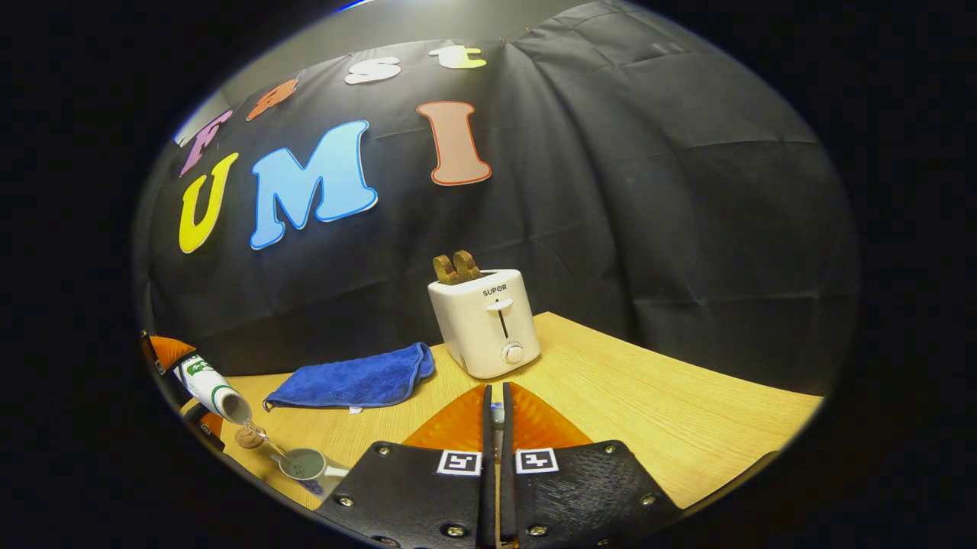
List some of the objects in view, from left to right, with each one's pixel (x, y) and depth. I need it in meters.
1. colorful letter cutout: [335, 162]; 0.443 m
2. blue towel: [388, 379]; 0.330 m
3. colorful letter cutout: [459, 162]; 0.568 m
4. white toaster: [485, 323]; 0.315 m

